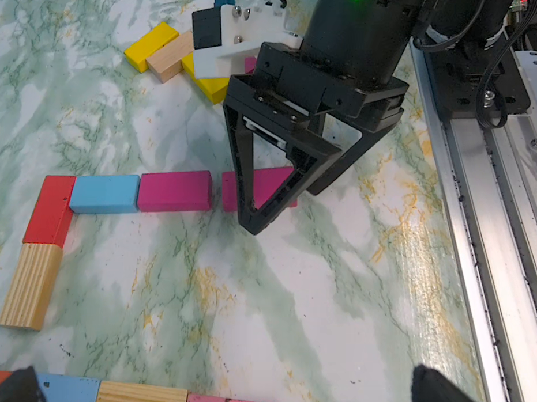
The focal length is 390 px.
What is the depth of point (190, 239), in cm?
31.4
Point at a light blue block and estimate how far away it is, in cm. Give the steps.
Pixel: (103, 193)
Endpoints: (71, 194), (137, 194)
Apparent size = 137 - 71 = 66 px
Actual size ≈ 5.9 cm
Depth = focal length * actual size / apparent size = 390 * 5.9 / 66 = 34.9 cm
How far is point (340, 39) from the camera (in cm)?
21.3
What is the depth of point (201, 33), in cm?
27.5
